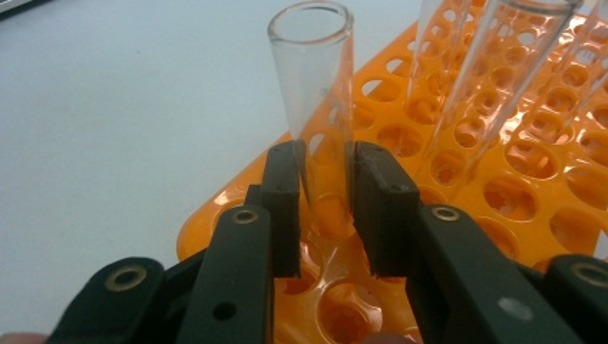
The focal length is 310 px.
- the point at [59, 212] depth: 166 millimetres.
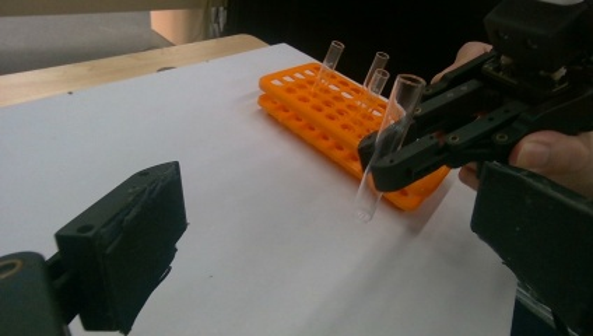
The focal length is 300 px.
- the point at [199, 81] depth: 433 millimetres.
